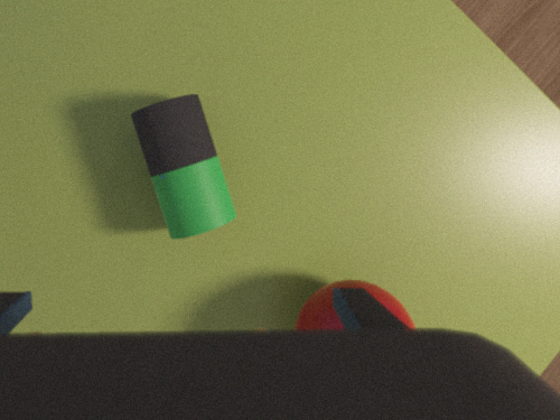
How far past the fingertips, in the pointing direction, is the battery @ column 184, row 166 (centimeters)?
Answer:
7.9 cm.
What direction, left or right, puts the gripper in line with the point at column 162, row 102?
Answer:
Left.
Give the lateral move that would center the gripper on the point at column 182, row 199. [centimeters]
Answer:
Left by 0.9 cm.
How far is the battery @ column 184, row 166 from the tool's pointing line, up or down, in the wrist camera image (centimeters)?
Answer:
Up by 2.4 cm.
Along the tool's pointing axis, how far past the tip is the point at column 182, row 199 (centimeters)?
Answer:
7.9 cm.
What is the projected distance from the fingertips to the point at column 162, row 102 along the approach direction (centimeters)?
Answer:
8.2 cm.
